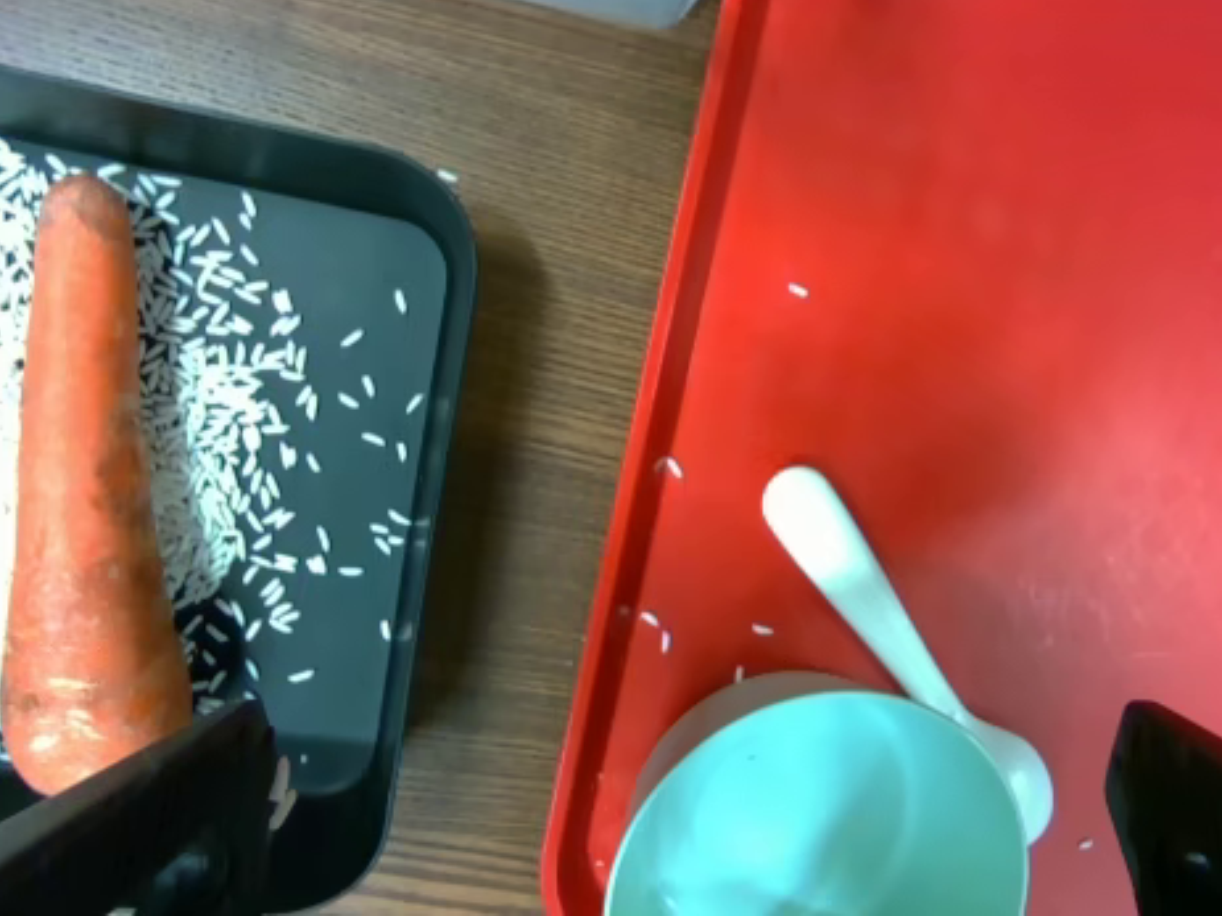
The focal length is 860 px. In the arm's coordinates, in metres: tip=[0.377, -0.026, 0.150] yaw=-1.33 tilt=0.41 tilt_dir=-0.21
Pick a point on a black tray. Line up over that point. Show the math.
Black tray: pixel (431, 442)
Where the gripper would land: (594, 507)
Error right in the picture ≈ -0.045 m
Error up in the picture ≈ 0.020 m
Picture right, in the arm's axes = (cos(yaw), sin(yaw)) = (cos(-1.33), sin(-1.33)) = (0.238, -0.971)
Picture up, in the arm's axes = (-sin(yaw), cos(yaw)) = (0.971, 0.238)
Move = error right * picture right + error up * picture up = -0.045 * (0.238, -0.971) + 0.020 * (0.971, 0.238) = (0.009, 0.048) m
Goal = tip + move = (0.377, -0.026) + (0.009, 0.048) = (0.386, 0.022) m
Length of the move = sqrt(0.009^2 + 0.048^2) = 0.049 m
Lined up to begin with (within 0.02 m)? 0.049 >= 0.02, so no
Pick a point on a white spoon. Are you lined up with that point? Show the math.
White spoon: pixel (872, 613)
Where the gripper would land: (594, 507)
Error right in the picture ≈ 0.087 m
Error up in the picture ≈ -0.035 m
Picture right, in the arm's axes = (cos(yaw), sin(yaw)) = (cos(-1.33), sin(-1.33)) = (0.238, -0.971)
Picture up, in the arm's axes = (-sin(yaw), cos(yaw)) = (0.971, 0.238)
Move = error right * picture right + error up * picture up = 0.087 * (0.238, -0.971) + (-0.035) * (0.971, 0.238) = (-0.013, -0.093) m
Goal = tip + move = (0.377, -0.026) + (-0.013, -0.093) = (0.364, -0.119) m
Length of the move = sqrt((-0.013)^2 + (-0.093)^2) = 0.094 m
Lined up (within 0.02 m)? 0.094 >= 0.02, so no
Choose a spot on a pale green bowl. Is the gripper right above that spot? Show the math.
Pale green bowl: pixel (819, 811)
Where the gripper would land: (594, 507)
Error right in the picture ≈ 0.071 m
Error up in the picture ≈ -0.100 m
Picture right, in the arm's axes = (cos(yaw), sin(yaw)) = (cos(-1.33), sin(-1.33)) = (0.238, -0.971)
Picture up, in the arm's axes = (-sin(yaw), cos(yaw)) = (0.971, 0.238)
Move = error right * picture right + error up * picture up = 0.071 * (0.238, -0.971) + (-0.100) * (0.971, 0.238) = (-0.080, -0.093) m
Goal = tip + move = (0.377, -0.026) + (-0.080, -0.093) = (0.297, -0.119) m
Length of the move = sqrt((-0.080)^2 + (-0.093)^2) = 0.123 m
Lined up (within 0.02 m)? 0.123 >= 0.02, so no
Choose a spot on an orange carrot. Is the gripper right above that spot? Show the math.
Orange carrot: pixel (88, 481)
Where the gripper would land: (594, 507)
Error right in the picture ≈ -0.120 m
Error up in the picture ≈ 0.014 m
Picture right, in the arm's axes = (cos(yaw), sin(yaw)) = (cos(-1.33), sin(-1.33)) = (0.238, -0.971)
Picture up, in the arm's axes = (-sin(yaw), cos(yaw)) = (0.971, 0.238)
Move = error right * picture right + error up * picture up = -0.120 * (0.238, -0.971) + 0.014 * (0.971, 0.238) = (-0.015, 0.120) m
Goal = tip + move = (0.377, -0.026) + (-0.015, 0.120) = (0.362, 0.094) m
Length of the move = sqrt((-0.015)^2 + 0.120^2) = 0.121 m
Lined up (within 0.02 m)? 0.121 >= 0.02, so no
